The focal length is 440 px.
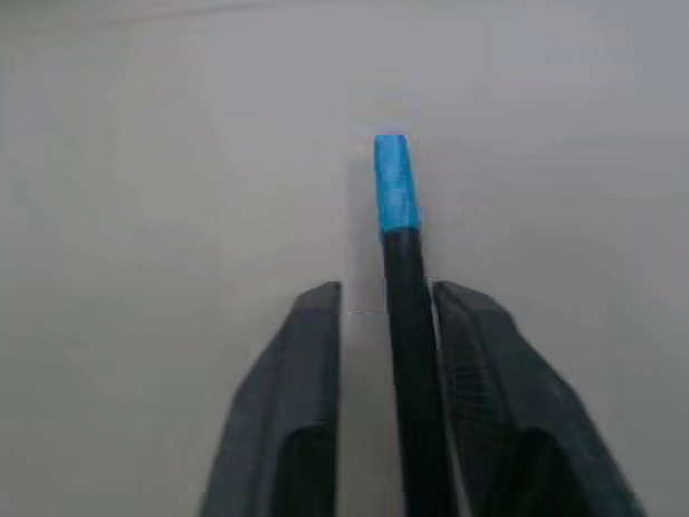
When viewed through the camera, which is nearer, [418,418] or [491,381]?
[491,381]

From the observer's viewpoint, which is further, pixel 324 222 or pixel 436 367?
pixel 324 222

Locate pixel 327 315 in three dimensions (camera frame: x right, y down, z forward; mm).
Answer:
(-3, 11, 82)

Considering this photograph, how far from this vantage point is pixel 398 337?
96 millimetres

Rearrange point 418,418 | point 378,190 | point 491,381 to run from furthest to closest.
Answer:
point 378,190 > point 418,418 > point 491,381

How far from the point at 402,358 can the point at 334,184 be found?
0.058 metres

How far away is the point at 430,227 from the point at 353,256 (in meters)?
0.023

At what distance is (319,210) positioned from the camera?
0.126m

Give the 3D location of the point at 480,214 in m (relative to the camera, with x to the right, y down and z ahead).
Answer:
(0.038, -0.012, 0.121)

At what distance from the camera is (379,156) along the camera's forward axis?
0.115m

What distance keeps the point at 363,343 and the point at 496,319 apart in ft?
0.139

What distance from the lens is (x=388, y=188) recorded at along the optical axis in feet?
0.365

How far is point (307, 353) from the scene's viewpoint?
2.81 inches

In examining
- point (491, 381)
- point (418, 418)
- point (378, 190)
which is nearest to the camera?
point (491, 381)

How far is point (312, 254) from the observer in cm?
12.0

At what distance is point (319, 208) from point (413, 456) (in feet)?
0.231

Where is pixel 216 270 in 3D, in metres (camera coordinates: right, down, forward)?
(-0.034, 0.003, 0.117)

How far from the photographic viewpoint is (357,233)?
0.400ft

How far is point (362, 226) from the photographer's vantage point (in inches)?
4.84

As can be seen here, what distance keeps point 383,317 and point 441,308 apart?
2.6 centimetres

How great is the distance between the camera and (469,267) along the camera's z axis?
11.6cm

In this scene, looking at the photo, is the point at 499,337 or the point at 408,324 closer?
the point at 499,337

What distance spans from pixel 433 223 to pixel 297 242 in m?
0.038
